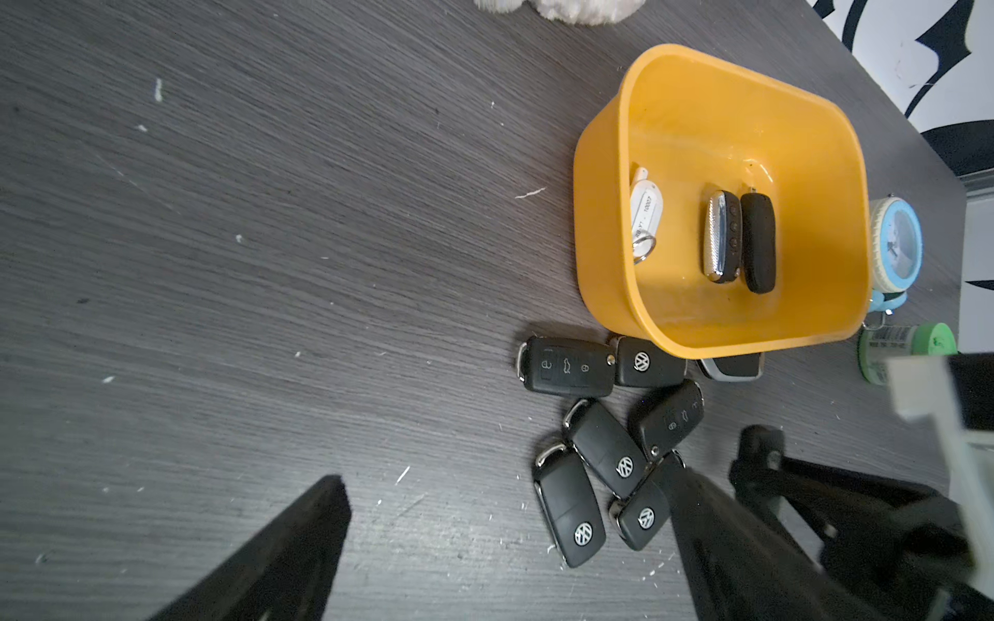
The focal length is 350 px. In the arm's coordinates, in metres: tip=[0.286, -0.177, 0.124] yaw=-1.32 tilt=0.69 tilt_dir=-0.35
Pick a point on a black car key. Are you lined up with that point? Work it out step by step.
Black car key: pixel (567, 499)
Spot straight below the gripper: (422, 412)
Gap right in the image ≈ 0.085 m
Gap up in the image ≈ -0.054 m
Image right, in the arm's axes = (cos(yaw), sin(yaw)) = (cos(-1.32), sin(-1.32)) = (0.248, -0.969)
Image up, in the arm's axes = (-sin(yaw), cos(yaw)) = (0.969, 0.248)
Move = gap right × image right + gap up × image up = 0.085 × (0.248, -0.969) + (-0.054) × (0.969, 0.248) = (-0.031, -0.096) m
New position = tip + move = (0.286, -0.177) + (-0.031, -0.096) = (0.255, -0.273) m
Length of the move = √((-0.031)² + (-0.096)²) = 0.101 m
Lined up (within 0.02 m)? 0.101 ≥ 0.02, so no
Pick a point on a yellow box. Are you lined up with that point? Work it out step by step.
Yellow box: pixel (699, 119)
Spot straight below the gripper: (422, 412)
Gap right in the image ≈ 0.200 m
Gap up in the image ≈ 0.192 m
Image right, in the arm's axes = (cos(yaw), sin(yaw)) = (cos(-1.32), sin(-1.32)) = (0.248, -0.969)
Image up, in the arm's axes = (-sin(yaw), cos(yaw)) = (0.969, 0.248)
Move = gap right × image right + gap up × image up = 0.200 × (0.248, -0.969) + 0.192 × (0.969, 0.248) = (0.236, -0.146) m
New position = tip + move = (0.286, -0.177) + (0.236, -0.146) = (0.522, -0.323) m
Length of the move = √(0.236² + (-0.146)²) = 0.278 m
Lined up (within 0.02 m)? 0.278 ≥ 0.02, so no
